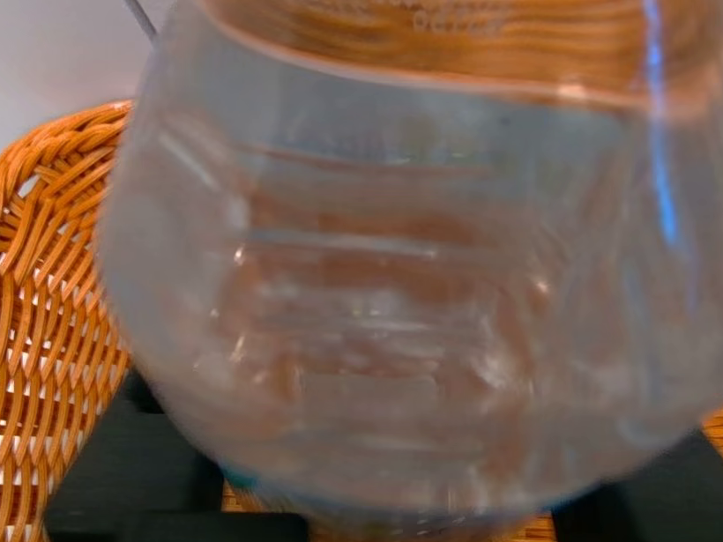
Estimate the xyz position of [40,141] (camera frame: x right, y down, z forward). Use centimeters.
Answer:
(-11.1, -4.5, 18.9)

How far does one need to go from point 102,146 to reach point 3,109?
0.118 feet

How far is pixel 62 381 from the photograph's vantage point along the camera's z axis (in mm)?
188

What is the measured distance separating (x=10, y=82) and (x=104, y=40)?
0.135 feet

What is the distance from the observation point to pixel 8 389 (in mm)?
172

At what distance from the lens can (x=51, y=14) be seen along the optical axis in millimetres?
155

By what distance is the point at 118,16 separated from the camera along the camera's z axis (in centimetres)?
15.7

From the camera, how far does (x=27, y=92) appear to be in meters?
0.18

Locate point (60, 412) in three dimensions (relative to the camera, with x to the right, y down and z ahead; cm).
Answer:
(-10.1, 4.7, 18.4)

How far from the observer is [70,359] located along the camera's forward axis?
0.19 m

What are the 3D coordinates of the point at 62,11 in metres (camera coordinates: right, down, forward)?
(-0.085, -0.073, 0.154)

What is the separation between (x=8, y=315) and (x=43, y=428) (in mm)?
38

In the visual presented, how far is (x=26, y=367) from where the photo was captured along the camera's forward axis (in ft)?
0.59

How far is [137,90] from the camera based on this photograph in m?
0.18

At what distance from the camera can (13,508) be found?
0.535ft
